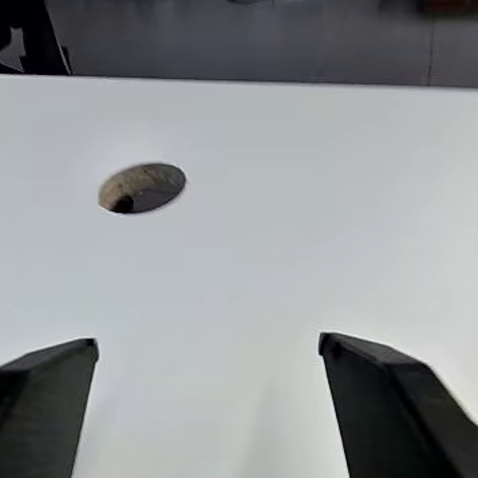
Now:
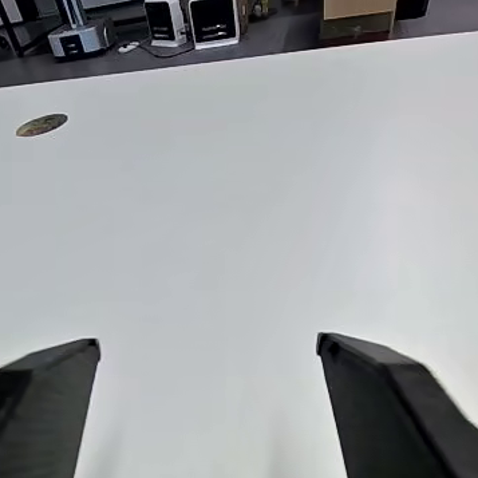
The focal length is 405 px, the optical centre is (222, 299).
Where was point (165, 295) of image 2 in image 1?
out of view
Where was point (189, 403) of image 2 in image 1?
out of view
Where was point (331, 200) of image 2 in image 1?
out of view
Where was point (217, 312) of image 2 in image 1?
out of view
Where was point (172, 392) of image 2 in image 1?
out of view
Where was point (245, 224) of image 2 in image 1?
out of view
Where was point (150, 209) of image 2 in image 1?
out of view
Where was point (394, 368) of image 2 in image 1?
on the gripper
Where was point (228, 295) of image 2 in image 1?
out of view
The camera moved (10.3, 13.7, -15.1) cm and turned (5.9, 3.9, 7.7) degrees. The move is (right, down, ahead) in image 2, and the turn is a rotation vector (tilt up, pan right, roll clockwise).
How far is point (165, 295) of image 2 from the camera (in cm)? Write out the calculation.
Match in image 1: out of view, so can't triangulate
Depth ~ 21.2 cm
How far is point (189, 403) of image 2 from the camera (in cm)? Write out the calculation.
Match in image 1: out of view, so can't triangulate
Depth ~ 16.2 cm
